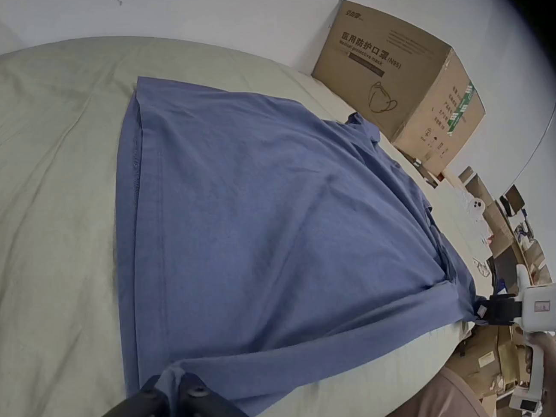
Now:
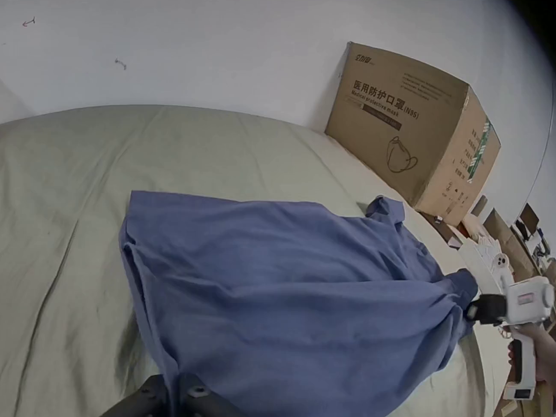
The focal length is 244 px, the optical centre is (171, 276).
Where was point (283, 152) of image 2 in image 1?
[270, 77]
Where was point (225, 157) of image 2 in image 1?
[217, 71]
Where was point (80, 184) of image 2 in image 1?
[89, 77]
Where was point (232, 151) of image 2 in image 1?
[223, 68]
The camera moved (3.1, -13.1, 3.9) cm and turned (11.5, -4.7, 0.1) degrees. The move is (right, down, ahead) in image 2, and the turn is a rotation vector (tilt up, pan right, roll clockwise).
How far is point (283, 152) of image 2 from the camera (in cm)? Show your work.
Match in image 1: (270, 77)
Lens distortion: too large to triangulate
Estimated depth ≈ 52.7 cm
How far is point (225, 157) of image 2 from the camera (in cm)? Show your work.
Match in image 1: (217, 71)
Lens distortion: too large to triangulate
Estimated depth ≈ 45.3 cm
